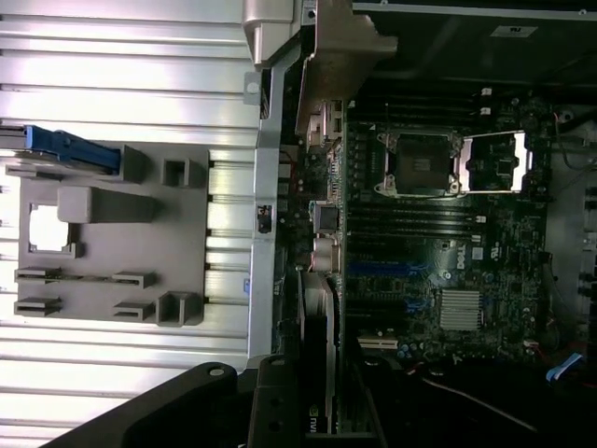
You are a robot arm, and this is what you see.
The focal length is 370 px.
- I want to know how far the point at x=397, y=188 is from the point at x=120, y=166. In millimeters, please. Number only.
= 297
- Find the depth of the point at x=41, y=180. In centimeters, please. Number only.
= 42.0
